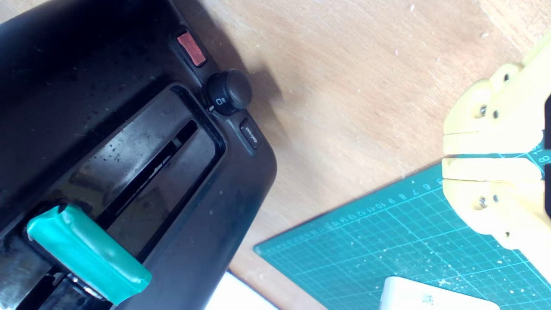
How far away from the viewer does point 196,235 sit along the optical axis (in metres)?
0.244

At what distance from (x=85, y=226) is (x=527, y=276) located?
441 mm

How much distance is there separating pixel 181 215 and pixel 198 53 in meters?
0.137

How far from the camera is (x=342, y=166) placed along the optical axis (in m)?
0.363

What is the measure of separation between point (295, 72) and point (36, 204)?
9.16 inches

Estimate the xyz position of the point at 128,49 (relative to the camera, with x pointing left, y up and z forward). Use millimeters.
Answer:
(96, 78, 225)

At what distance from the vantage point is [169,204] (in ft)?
0.748

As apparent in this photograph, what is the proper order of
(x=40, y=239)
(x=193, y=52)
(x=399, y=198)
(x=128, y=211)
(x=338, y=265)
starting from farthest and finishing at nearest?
1. (x=338, y=265)
2. (x=399, y=198)
3. (x=193, y=52)
4. (x=128, y=211)
5. (x=40, y=239)

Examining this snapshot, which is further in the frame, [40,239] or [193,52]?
[193,52]

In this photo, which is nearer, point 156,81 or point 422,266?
point 156,81

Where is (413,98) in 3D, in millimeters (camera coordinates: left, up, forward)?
(-127, 55, 278)

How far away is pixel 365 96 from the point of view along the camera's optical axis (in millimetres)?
295

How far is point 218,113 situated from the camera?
278 mm

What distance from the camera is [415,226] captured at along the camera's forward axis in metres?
0.373

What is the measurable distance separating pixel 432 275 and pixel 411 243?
0.066 metres

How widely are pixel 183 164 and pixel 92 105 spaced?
0.240 ft

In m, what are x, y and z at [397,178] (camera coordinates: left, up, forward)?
(-0.139, -0.018, 0.342)

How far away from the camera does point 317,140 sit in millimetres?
352

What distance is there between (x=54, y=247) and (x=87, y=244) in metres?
0.017

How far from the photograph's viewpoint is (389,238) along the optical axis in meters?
0.406

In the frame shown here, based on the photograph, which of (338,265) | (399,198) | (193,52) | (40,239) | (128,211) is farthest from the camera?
(338,265)

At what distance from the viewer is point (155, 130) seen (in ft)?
0.752

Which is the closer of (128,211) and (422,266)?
(128,211)
